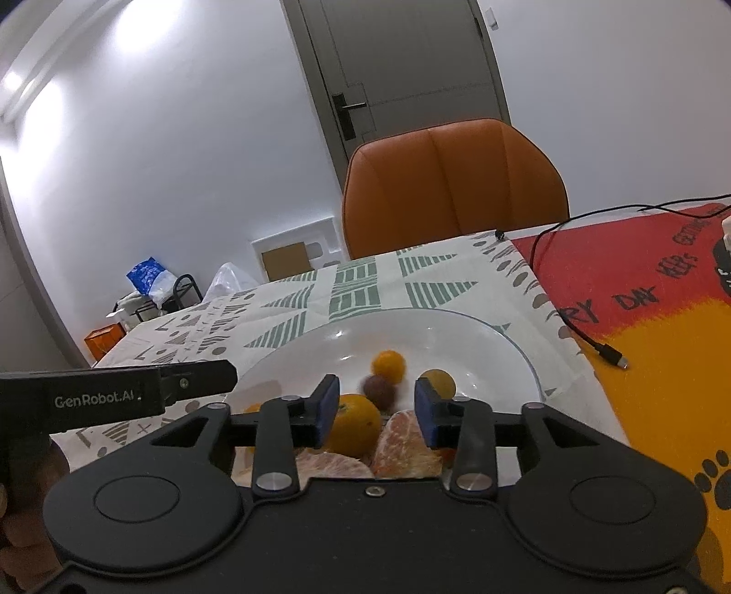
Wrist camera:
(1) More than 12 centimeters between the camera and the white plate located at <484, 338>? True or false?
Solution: True.
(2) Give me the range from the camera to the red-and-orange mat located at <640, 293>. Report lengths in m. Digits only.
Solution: 0.259
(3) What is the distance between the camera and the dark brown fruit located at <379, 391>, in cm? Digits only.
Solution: 21.1
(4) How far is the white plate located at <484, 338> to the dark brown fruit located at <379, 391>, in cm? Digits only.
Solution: 7.7
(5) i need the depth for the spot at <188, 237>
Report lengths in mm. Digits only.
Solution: 1755
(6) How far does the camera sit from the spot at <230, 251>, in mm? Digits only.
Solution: 1793
